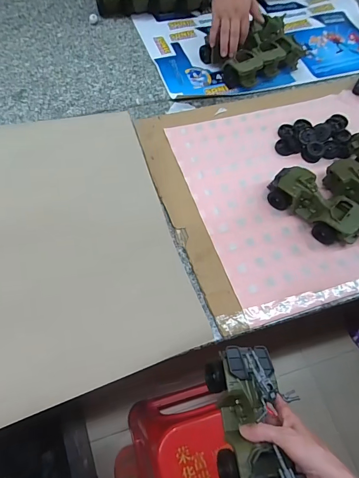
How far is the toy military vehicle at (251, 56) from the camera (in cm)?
87.5
